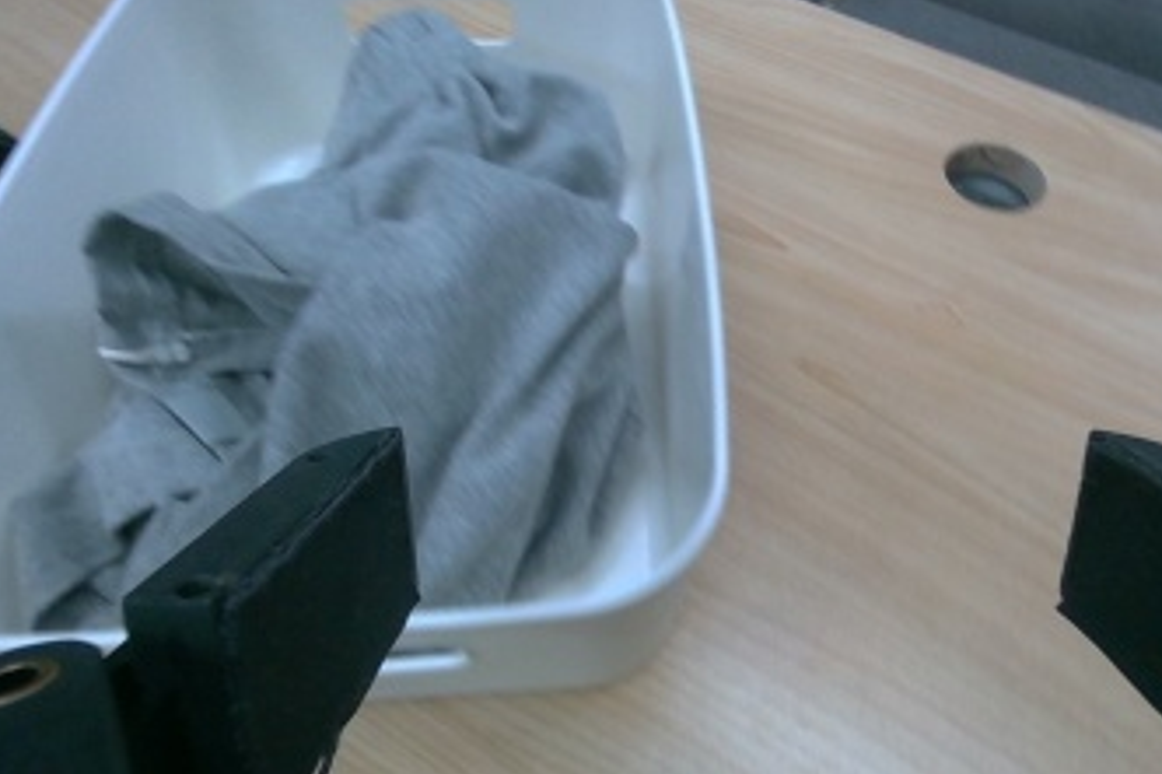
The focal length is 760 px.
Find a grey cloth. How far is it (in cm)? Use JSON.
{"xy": [390, 295], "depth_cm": 23.9}
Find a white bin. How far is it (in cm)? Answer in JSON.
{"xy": [190, 106], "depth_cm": 30.7}
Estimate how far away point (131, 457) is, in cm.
24.3
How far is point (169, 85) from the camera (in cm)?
29.4
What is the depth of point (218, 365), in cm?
25.7
